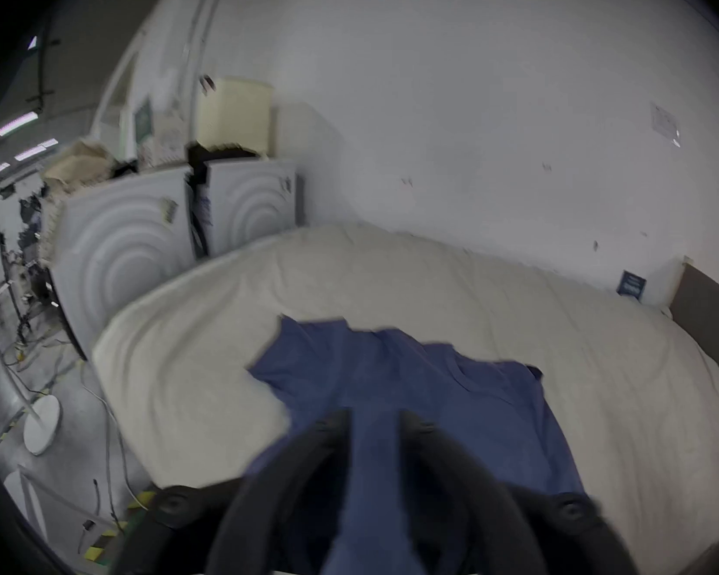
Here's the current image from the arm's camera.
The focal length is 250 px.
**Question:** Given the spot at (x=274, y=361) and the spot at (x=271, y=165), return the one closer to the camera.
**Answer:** the spot at (x=274, y=361)

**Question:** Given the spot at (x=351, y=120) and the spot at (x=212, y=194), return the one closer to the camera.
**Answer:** the spot at (x=212, y=194)

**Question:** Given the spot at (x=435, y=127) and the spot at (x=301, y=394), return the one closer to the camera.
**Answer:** the spot at (x=301, y=394)

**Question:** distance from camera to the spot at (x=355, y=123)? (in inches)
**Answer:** 44.9in

